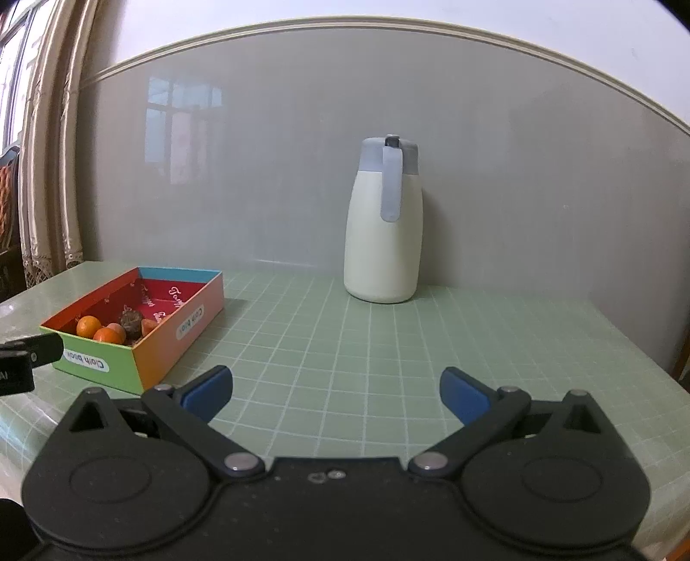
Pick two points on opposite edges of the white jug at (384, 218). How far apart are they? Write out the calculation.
Physical span ≈ 12.2 cm
Endpoints: (348, 215), (422, 222)
Span in pixels = √((422 - 348)² + (222 - 215)²) = 74 px
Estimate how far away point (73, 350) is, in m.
0.257
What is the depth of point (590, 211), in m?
0.531
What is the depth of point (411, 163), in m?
0.470
